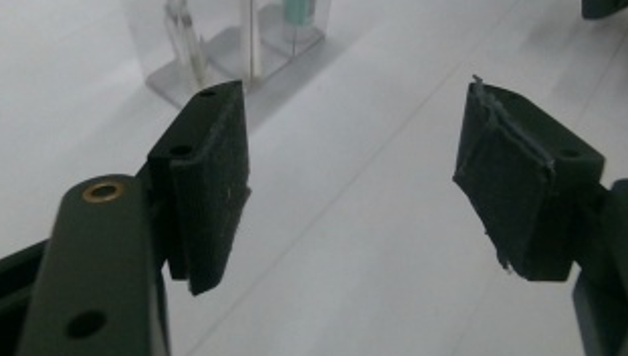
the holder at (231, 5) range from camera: 0.222 m
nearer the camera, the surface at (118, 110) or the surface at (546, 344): the surface at (546, 344)
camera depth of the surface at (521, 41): 0.352 m
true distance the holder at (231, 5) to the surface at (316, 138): 0.092 m
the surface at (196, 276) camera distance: 0.090 m
